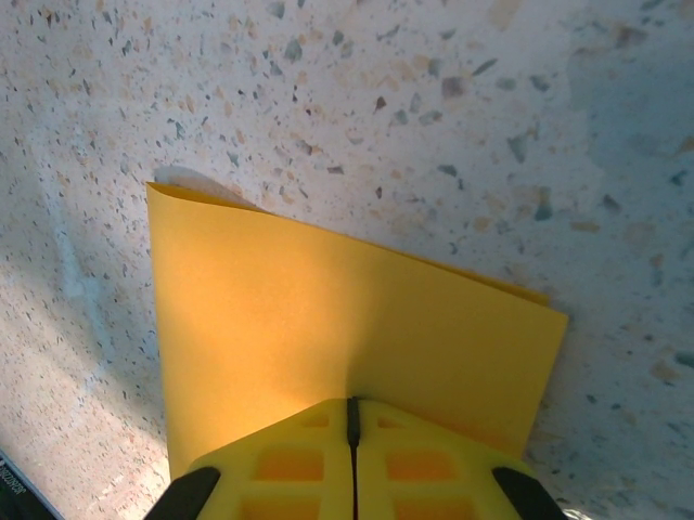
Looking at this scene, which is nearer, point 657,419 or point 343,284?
point 657,419

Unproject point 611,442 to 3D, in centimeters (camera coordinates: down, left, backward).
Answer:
(2.8, -4.1, -6.5)

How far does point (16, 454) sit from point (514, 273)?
0.398m

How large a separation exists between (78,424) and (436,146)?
22.9cm

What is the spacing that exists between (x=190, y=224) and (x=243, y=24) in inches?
1.79

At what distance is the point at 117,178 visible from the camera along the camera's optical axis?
0.376 feet

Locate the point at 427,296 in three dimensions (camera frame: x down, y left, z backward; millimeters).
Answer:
(6, -14, -73)

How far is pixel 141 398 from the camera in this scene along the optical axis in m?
0.156

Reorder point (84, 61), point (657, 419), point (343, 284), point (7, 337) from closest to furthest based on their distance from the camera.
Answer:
point (657, 419)
point (343, 284)
point (84, 61)
point (7, 337)

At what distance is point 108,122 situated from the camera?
108mm

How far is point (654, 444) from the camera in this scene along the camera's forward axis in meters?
0.062

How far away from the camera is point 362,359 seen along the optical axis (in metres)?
0.086

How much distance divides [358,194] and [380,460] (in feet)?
0.144

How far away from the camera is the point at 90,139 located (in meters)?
0.116

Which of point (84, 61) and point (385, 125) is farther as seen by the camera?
point (84, 61)

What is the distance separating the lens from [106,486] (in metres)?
0.219

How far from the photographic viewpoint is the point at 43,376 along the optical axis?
0.702 ft

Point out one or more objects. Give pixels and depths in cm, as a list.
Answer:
- sheet (325,314): 8.7 cm
